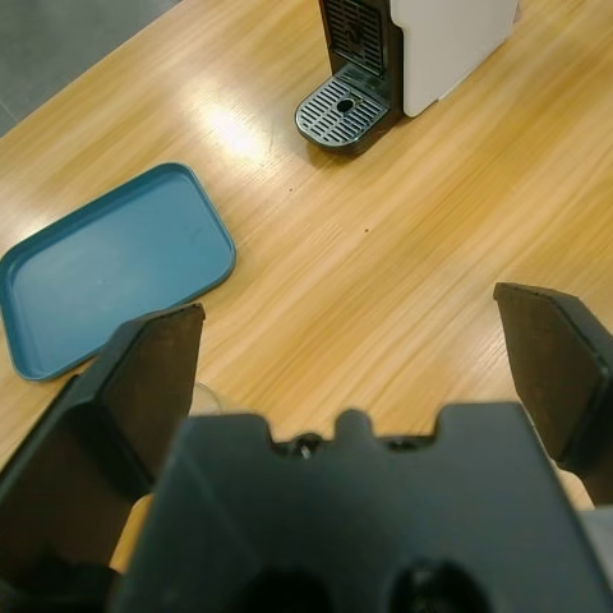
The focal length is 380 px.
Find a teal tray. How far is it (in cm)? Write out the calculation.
Position in the image: (113, 266)
Edge pixels: (4, 328), (214, 209)
Apparent size = √((214 − 4)² + (328 − 209)²) = 241 px
True size ≈ 24.4 cm
Depth = focal length × true size ÷ apparent size = 380 × 24.4 ÷ 241 = 38.5 cm
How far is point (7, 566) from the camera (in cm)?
5.3
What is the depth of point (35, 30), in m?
1.95
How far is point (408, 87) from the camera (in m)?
0.37
